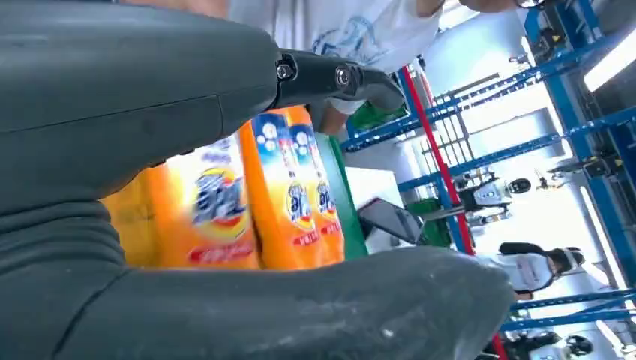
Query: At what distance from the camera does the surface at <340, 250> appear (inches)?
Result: ~19.0 inches
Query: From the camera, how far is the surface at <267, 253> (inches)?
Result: ~14.8 inches
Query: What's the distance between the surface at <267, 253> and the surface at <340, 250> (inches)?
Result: ~5.6 inches
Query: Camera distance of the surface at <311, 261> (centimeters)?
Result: ~40.6 centimeters
